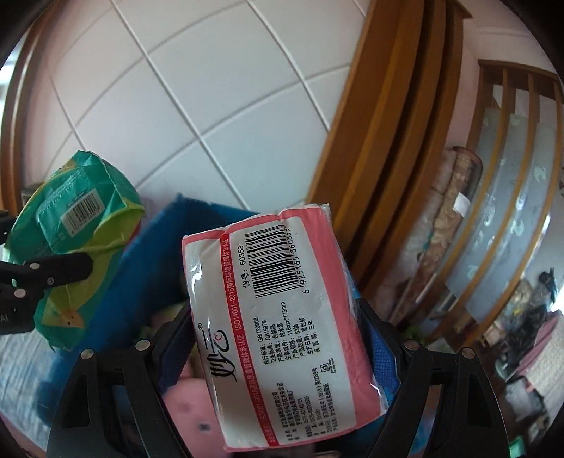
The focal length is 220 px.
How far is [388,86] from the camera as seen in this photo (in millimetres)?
519

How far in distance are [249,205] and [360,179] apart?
16.53 inches

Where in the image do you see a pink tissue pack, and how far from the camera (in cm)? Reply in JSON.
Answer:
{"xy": [282, 317], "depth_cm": 7.9}

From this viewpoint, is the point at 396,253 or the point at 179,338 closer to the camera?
the point at 179,338

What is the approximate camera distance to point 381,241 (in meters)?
0.86

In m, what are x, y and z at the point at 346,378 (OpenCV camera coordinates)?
(0.027, 0.054, 0.069)

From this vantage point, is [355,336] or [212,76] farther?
[212,76]

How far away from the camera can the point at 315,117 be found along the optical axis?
0.69 m

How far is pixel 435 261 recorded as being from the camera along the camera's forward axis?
893 mm

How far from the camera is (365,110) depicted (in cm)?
58.6

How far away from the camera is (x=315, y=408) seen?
0.06 meters

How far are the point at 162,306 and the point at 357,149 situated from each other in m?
0.73

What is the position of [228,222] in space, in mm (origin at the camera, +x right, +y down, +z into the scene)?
(-130, -47, 564)

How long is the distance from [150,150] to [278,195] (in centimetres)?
52.1

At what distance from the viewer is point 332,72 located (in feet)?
1.96

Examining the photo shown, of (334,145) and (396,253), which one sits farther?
(396,253)

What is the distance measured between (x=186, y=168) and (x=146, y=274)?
0.50 metres

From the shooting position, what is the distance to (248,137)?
0.69 meters
